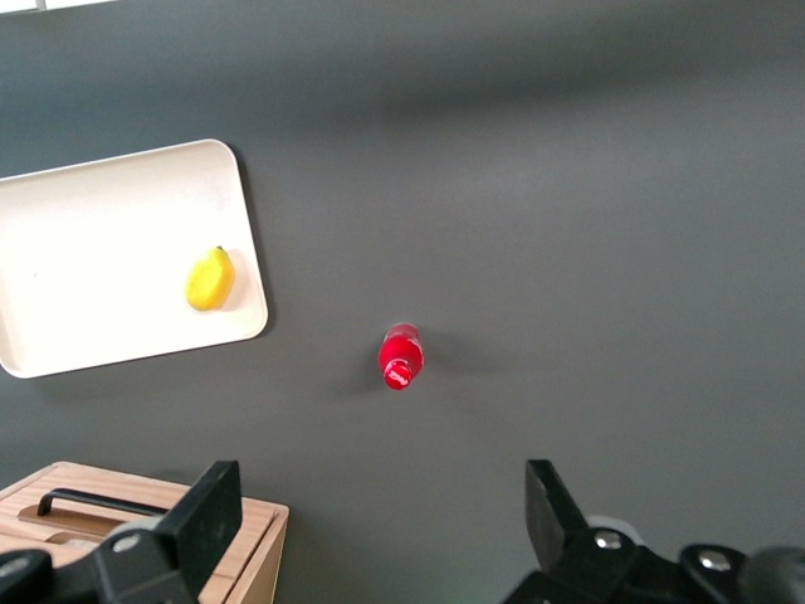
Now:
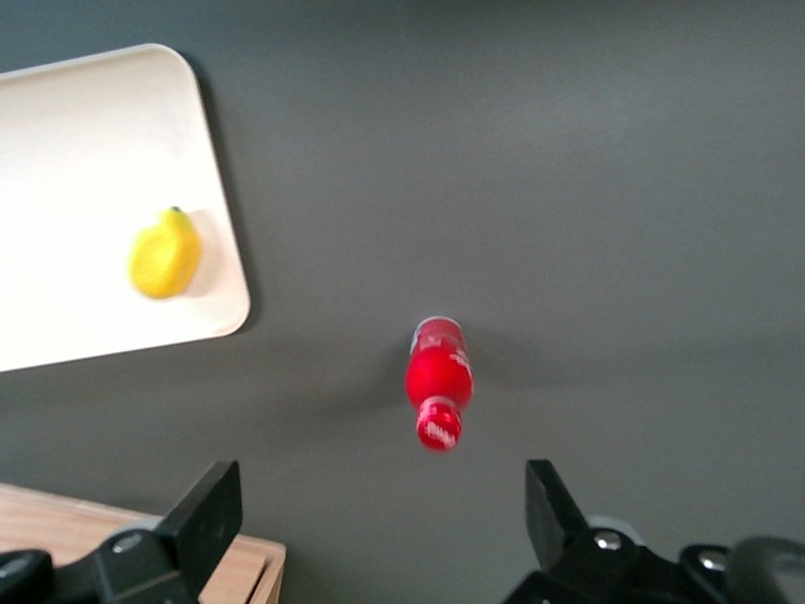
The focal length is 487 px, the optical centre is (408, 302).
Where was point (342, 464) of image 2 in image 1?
[334, 437]
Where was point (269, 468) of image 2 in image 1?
[278, 442]
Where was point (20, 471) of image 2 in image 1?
[84, 449]
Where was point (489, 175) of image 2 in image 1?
[436, 224]
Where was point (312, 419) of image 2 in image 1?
[312, 402]
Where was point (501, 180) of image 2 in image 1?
[444, 227]
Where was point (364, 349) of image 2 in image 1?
[350, 347]
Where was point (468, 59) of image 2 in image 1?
[420, 148]
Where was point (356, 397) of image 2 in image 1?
[345, 384]
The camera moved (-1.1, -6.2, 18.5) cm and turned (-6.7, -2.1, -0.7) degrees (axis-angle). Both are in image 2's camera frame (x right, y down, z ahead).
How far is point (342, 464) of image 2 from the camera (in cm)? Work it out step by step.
In image 1: (334, 437)
Lens distortion: small
With the camera's turn undone = (334, 437) rotated by (6.7, 2.1, 0.7) degrees = (353, 376)
Shift in y = 376 - 464 = -88 px
Pixels from centre = 376 - 302 = 74 px
Depth = (focal length × move down - pixels from centre × move ahead) / shift = (487 × (-6.2) - 74 × 18.5) / (-88) = (-3019.4 - 1369) / (-88) = -4388.4 / (-88) = 49.9 cm
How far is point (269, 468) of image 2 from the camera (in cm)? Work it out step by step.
In image 1: (278, 442)
Lens distortion: small
With the camera's turn undone = (278, 442) rotated by (6.7, 2.1, 0.7) degrees = (299, 380)
Shift in y = 380 - 468 = -88 px
Pixels from centre = 380 - 302 = 78 px
Depth = (focal length × move down - pixels from centre × move ahead) / shift = (487 × (-6.2) - 78 × 18.5) / (-88) = (-3019.4 - 1443) / (-88) = -4462.4 / (-88) = 50.7 cm
